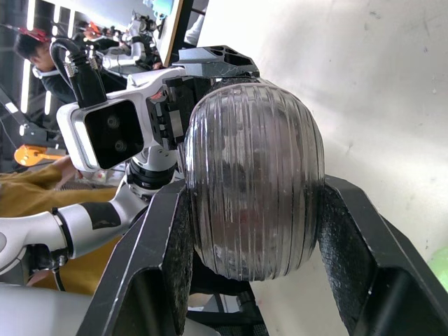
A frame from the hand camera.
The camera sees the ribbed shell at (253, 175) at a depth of 3 inches.
